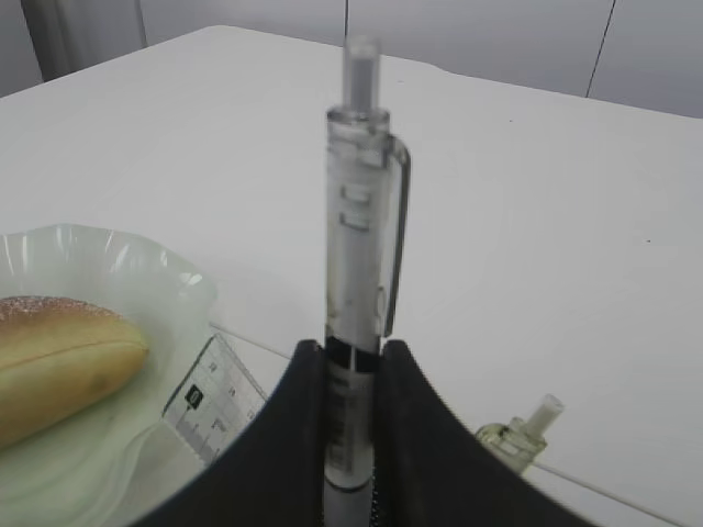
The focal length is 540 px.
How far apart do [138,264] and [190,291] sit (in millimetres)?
46

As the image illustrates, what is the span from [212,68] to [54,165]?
1.023 ft

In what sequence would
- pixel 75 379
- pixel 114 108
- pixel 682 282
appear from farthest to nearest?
pixel 114 108 → pixel 682 282 → pixel 75 379

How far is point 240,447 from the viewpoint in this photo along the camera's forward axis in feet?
0.26

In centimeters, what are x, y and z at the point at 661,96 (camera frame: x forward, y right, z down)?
(75.0, 42.5, -20.2)

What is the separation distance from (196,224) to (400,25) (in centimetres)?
56.0

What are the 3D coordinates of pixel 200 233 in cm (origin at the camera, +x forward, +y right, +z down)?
(44.0, -12.4, -0.8)

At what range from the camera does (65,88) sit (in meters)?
0.69

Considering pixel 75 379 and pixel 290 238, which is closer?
pixel 75 379

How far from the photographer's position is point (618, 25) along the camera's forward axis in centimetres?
72.8

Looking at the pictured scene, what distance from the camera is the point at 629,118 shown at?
2.165 ft

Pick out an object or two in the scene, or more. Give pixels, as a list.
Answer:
- clear pen [361, 276]

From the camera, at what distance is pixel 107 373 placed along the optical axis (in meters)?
0.28

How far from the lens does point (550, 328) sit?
1.190 ft

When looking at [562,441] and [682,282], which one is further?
[682,282]

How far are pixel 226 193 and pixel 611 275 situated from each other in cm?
32.9

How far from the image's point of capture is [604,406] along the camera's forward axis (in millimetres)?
313

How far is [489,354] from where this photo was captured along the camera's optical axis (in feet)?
1.12
